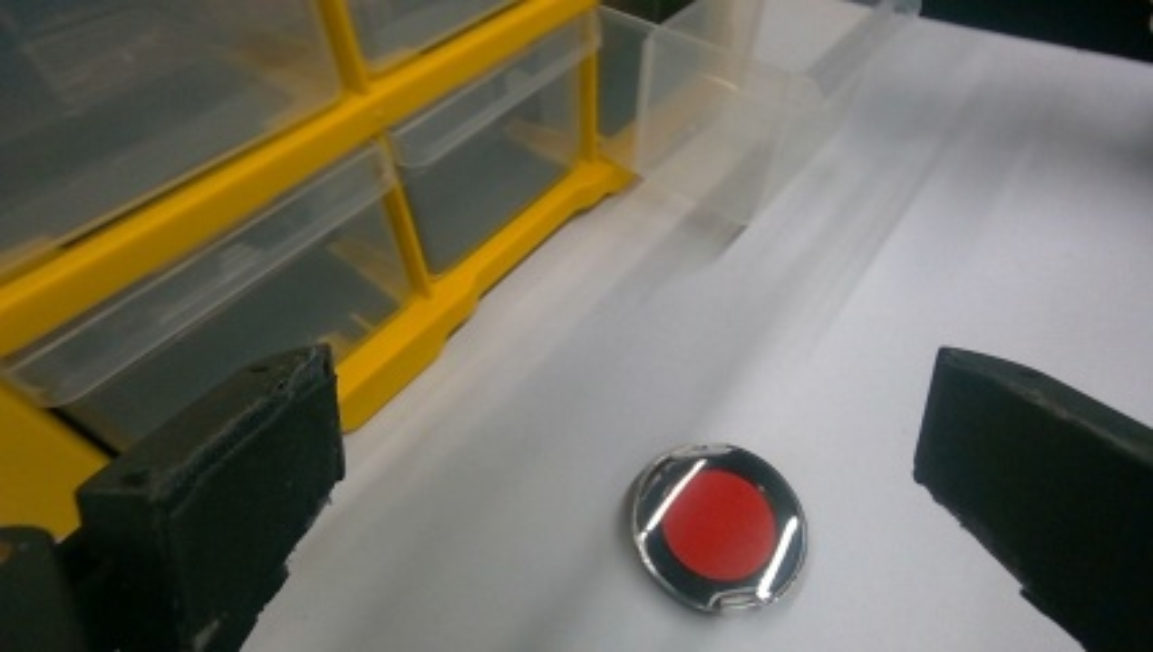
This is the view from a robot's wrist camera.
> How far should the jaws open to grab the red disc in millimetres?
38
> How much distance separates the camera from the red disc in millimetres?
215
